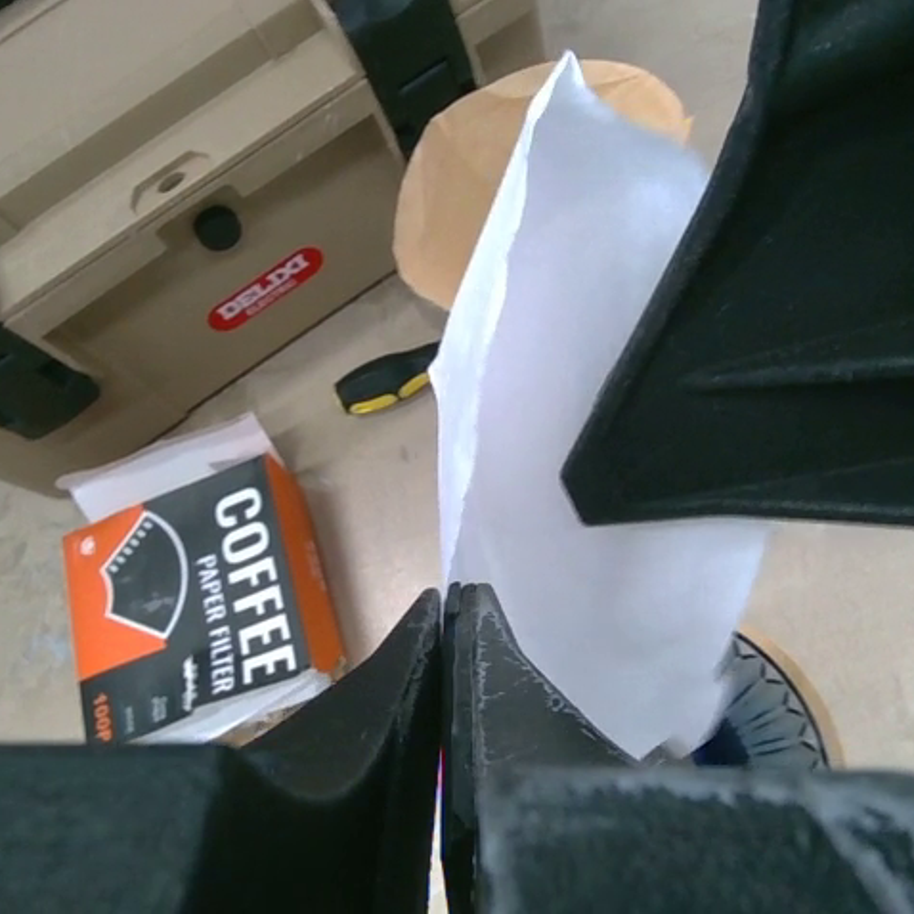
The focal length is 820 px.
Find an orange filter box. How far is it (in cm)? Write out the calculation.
Pixel: (201, 609)
Endpoints: (74, 639), (322, 575)
Apparent span = √((322 − 74)² + (639 − 575)²) = 256 px
Physical span ≈ 13.9 cm
Depth = focal length × physical span ÷ apparent span = 820 × 13.9 ÷ 256 = 44.5 cm
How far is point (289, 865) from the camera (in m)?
0.041
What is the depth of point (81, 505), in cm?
50.6
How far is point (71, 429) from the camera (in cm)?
48.1
